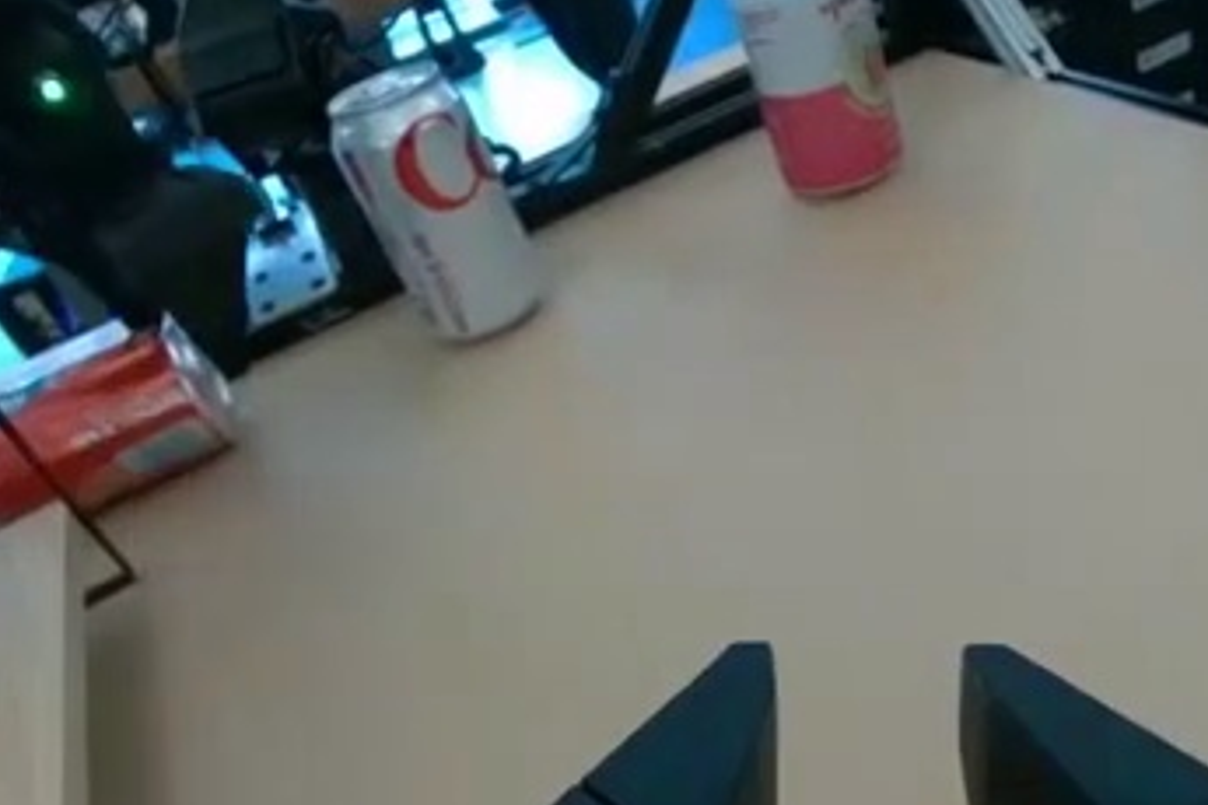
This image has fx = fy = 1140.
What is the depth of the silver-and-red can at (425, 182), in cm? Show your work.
Physical size ≈ 12.8 cm
Endpoints: (373, 78), (500, 332)
Size in pixels = √((500 - 373)² + (332 - 78)²) = 284 px
Depth = focal length · physical size / size in pixels = 1140 · 12.8 / 284 = 51.4 cm
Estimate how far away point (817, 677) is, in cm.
34.5
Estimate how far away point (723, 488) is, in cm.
43.2
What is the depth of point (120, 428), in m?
0.506
